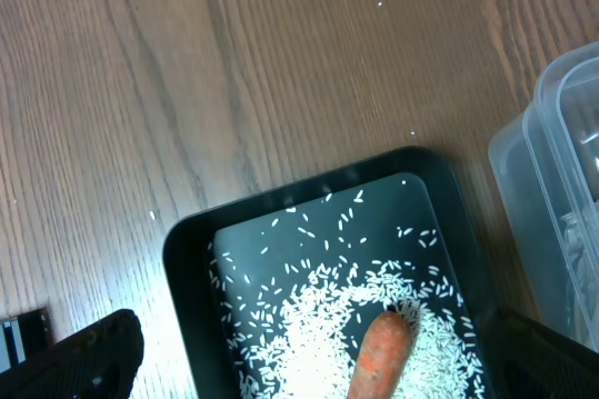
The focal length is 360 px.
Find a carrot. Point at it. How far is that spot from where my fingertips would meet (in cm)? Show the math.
Where the fingertips would meet: pixel (304, 328), depth ≈ 9.5 cm
Carrot: pixel (386, 346), depth ≈ 22.1 cm
Ahead = object depth − fingertip depth = 22.1 − 9.5 = 12.6 cm
Right of the fingertips ≈ 4.9 cm
Down from the fingertips ≈ 5.5 cm
Straight-line distance = √(ahead² + right² + down²) = √(12.6² + 4.9² + 5.5²) = 14.6 cm
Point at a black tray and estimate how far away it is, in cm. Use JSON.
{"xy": [198, 298], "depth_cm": 25.1}
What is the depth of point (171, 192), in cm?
27.4
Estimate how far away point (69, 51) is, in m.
0.294
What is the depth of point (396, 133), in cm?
25.4
